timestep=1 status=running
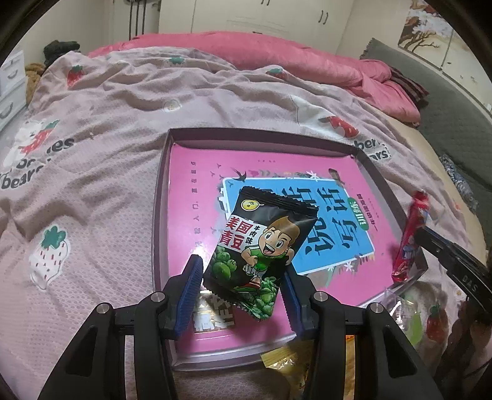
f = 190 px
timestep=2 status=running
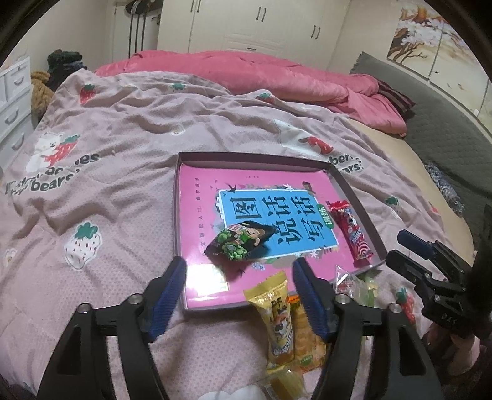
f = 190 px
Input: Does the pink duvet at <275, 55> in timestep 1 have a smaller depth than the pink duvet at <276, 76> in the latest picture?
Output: yes
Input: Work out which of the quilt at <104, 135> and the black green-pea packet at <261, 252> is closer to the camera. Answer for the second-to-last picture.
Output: the black green-pea packet
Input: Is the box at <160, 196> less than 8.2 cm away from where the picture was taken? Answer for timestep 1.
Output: no
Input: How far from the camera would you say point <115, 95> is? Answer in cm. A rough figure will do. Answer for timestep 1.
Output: 23 cm
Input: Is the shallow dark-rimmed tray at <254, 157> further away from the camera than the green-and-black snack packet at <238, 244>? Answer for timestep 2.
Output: yes
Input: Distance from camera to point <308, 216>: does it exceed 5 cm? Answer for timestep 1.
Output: yes
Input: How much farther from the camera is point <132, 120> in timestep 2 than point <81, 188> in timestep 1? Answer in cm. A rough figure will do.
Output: 17 cm
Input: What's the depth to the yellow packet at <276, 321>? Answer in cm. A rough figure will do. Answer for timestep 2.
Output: 14 cm
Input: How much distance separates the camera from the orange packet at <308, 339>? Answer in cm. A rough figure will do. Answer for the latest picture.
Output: 14 cm
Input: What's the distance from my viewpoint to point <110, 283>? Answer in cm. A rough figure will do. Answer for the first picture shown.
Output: 11 cm
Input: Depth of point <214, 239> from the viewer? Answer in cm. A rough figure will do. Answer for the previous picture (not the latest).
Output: 16 cm
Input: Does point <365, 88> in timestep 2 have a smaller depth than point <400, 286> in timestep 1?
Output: no
